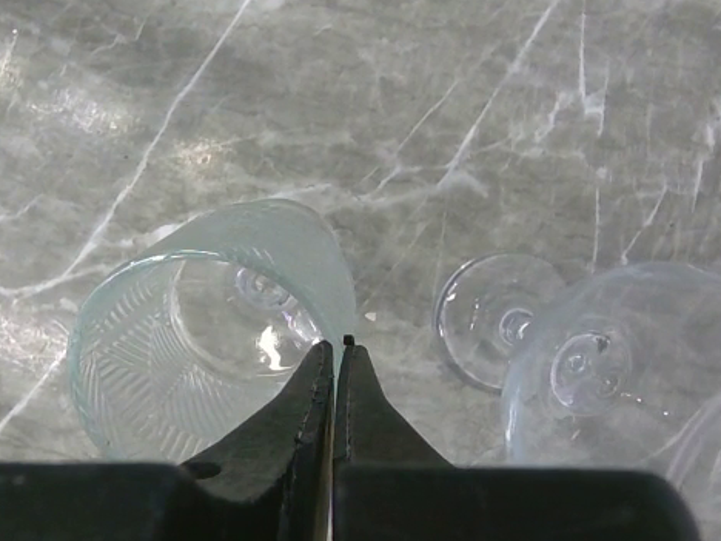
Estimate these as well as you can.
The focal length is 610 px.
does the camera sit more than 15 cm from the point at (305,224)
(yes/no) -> yes
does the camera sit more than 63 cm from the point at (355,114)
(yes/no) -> no
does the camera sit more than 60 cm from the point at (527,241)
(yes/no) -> no
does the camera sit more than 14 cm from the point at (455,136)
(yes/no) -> yes
